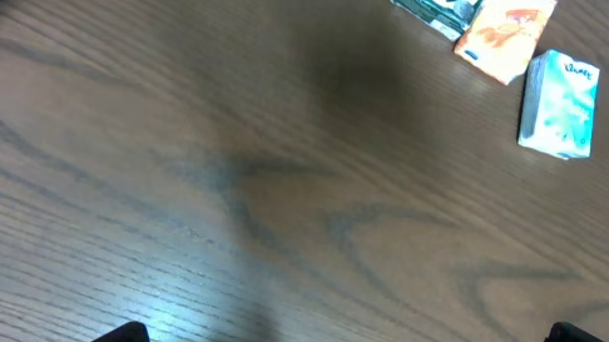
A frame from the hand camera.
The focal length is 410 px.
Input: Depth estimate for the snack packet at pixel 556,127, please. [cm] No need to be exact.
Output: About 31 cm from the camera.
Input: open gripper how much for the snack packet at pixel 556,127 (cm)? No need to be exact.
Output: Just about 5 cm.
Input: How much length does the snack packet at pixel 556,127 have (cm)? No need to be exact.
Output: It measures roughly 8 cm.
